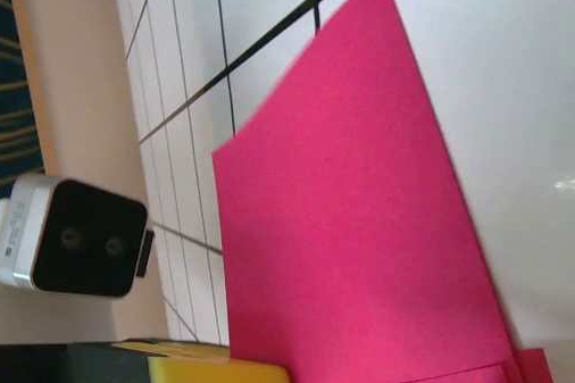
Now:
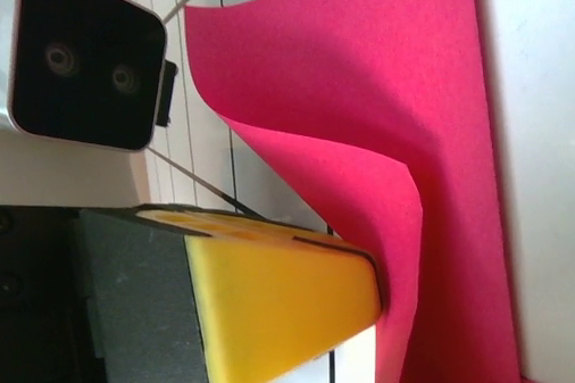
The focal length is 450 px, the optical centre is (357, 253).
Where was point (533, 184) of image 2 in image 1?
[484, 222]
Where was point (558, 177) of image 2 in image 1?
[499, 216]
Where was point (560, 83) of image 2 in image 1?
[491, 154]
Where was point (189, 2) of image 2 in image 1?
[199, 99]
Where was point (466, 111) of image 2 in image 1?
[433, 176]
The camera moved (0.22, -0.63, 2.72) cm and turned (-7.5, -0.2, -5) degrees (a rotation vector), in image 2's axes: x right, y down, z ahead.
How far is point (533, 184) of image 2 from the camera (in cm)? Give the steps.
Match in image 1: (484, 222)
Lens distortion: small
Without the rotation = (484, 222) rotated by (7.5, 0.2, 5) degrees = (493, 174)
Shift in x = 493 − 533 = -40 px
Pixels from centre = 493 − 357 = 136 px
Depth = (focal length × move right − pixels from centre × move ahead) ÷ shift = (450 × 0.22 − 136 × 2.72) ÷ (-40) = (99 − 369.92) ÷ (-40) = -270.92 ÷ (-40) = 6.8 cm
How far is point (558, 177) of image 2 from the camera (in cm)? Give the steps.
Match in image 1: (499, 216)
Lens distortion: small
Without the rotation = (499, 216) rotated by (7.5, 0.2, 5) degrees = (509, 169)
Shift in x = 509 − 558 = -49 px
Pixels from centre = 509 − 357 = 152 px
Depth = (focal length × move right − pixels from centre × move ahead) ÷ shift = (450 × 0.22 − 152 × 2.72) ÷ (-49) = (99 − 413.44) ÷ (-49) = -314.44 ÷ (-49) = 6.4 cm
